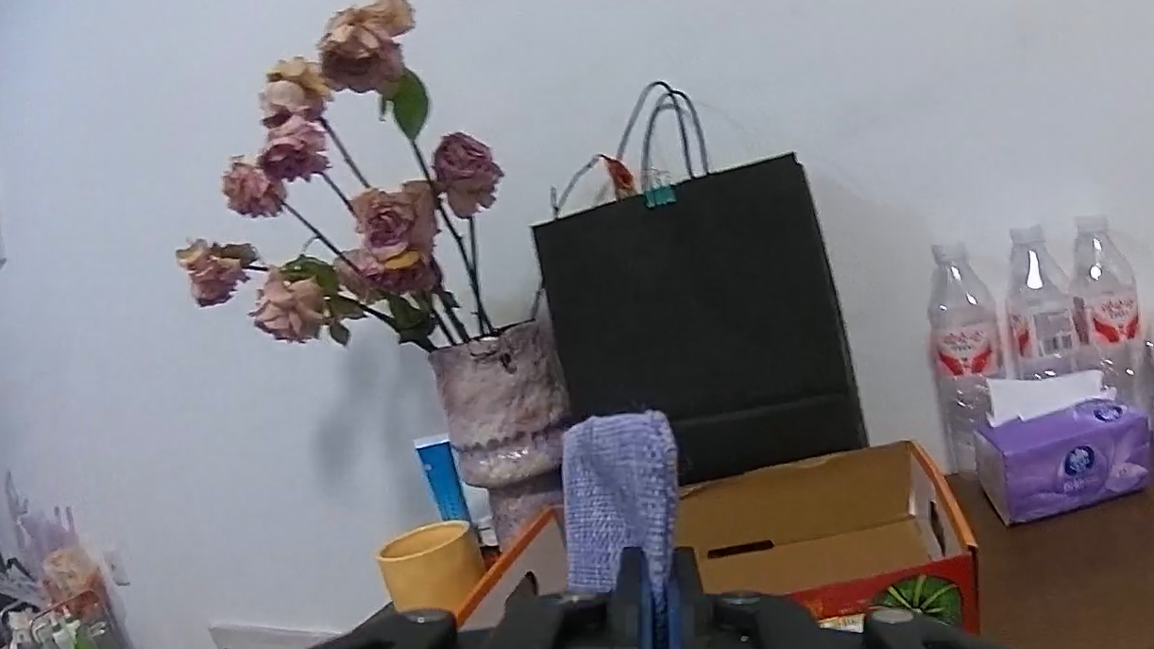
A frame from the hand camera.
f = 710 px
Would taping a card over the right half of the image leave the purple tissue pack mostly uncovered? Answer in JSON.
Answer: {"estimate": "no"}
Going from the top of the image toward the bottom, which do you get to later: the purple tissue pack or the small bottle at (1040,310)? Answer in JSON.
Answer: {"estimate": "the purple tissue pack"}
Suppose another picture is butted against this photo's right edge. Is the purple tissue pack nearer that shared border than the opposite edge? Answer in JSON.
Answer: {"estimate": "yes"}
